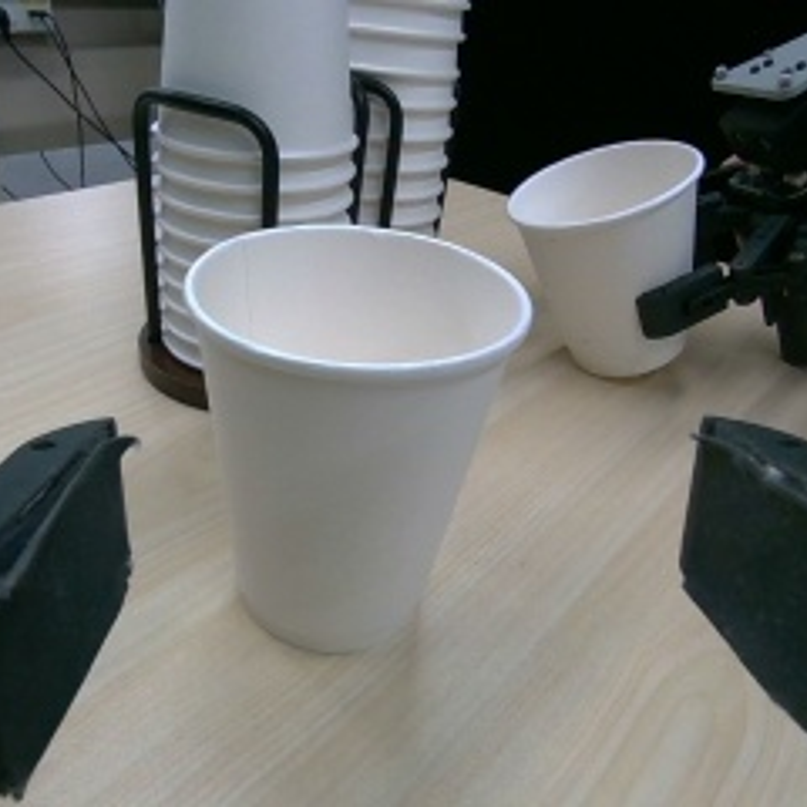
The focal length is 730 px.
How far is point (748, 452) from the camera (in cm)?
8.6
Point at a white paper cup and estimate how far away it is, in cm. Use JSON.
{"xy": [361, 425], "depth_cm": 16.2}
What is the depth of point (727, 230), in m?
0.39
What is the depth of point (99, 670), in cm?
20.8
